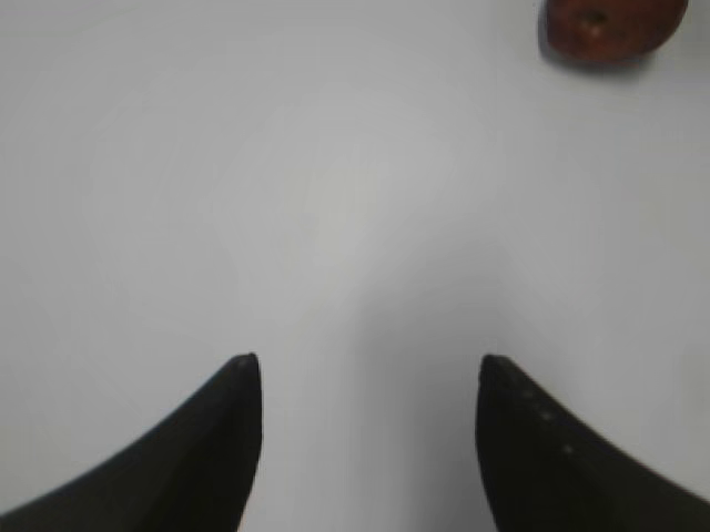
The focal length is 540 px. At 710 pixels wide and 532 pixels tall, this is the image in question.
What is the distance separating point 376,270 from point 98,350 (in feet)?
0.623

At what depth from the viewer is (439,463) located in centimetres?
33.4

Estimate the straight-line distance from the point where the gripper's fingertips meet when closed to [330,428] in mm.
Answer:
236

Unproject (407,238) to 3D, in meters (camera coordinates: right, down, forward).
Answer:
(0.031, -0.008, 0.341)

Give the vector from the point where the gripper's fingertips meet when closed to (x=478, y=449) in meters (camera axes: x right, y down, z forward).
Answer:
(0.023, 0.010, -0.004)

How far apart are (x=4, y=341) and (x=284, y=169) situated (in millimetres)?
220

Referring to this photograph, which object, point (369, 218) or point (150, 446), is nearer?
point (150, 446)

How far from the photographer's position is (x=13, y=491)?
1.188ft

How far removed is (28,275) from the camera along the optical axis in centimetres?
36.6

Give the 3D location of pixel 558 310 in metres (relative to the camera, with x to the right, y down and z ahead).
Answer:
(0.121, 0.036, 0.330)

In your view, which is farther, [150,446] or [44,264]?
[44,264]

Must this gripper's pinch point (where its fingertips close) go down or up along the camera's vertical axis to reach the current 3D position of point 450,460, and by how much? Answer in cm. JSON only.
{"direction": "down", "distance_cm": 9.5}

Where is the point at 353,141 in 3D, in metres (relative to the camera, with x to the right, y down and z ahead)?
(-0.003, -0.070, 0.347)

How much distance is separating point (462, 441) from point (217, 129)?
0.251 meters

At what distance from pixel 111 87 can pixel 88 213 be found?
0.086 m

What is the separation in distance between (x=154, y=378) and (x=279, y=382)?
0.082 meters

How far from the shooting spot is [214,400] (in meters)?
0.095

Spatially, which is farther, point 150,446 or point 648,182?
point 648,182

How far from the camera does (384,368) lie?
33.9 centimetres

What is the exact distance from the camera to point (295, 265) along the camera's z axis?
34.8cm

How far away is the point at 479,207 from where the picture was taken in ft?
1.106

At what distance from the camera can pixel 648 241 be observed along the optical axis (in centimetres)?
32.6

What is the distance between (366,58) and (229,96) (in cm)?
9.3

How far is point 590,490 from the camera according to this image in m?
0.070

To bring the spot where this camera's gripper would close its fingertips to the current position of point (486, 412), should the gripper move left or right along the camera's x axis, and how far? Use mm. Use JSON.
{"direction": "right", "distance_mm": 23}
